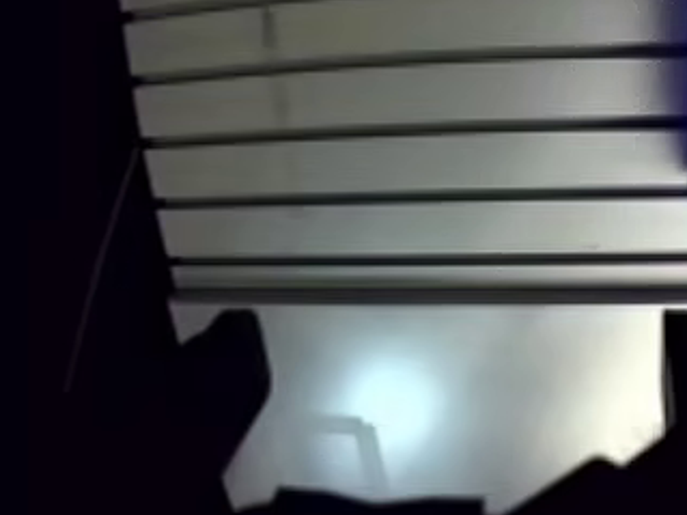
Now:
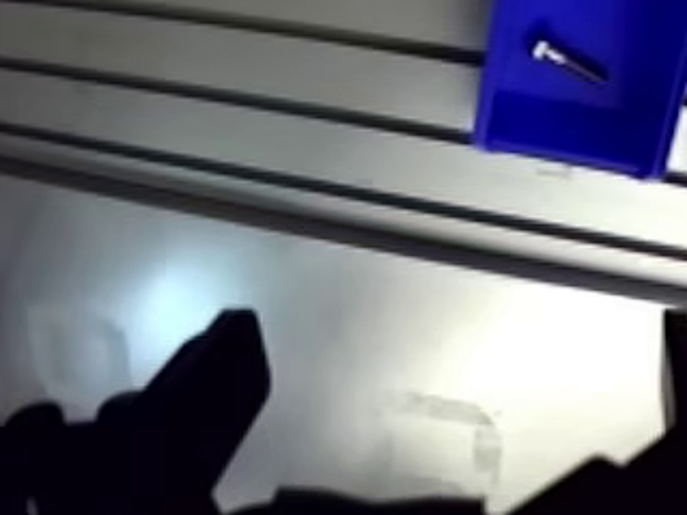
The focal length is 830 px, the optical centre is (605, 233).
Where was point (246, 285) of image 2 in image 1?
[490, 359]
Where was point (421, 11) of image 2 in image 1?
[616, 91]
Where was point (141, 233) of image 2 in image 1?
[374, 332]
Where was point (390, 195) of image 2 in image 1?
[611, 254]
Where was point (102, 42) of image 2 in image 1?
[313, 167]
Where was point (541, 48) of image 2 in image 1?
out of view
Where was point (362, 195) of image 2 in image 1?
[586, 258]
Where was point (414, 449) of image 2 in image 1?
hidden
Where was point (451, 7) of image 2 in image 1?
[642, 82]
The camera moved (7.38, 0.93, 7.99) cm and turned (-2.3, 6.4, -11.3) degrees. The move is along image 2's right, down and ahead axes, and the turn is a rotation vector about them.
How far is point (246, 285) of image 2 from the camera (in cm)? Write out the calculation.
Same point in image 1: (490, 359)
Lens distortion: too large to triangulate
Depth by eye ≈ 52.0 cm
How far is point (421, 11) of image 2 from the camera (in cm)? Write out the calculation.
Same point in image 1: (616, 91)
Lens distortion: too large to triangulate
Depth by eye ≈ 45.9 cm
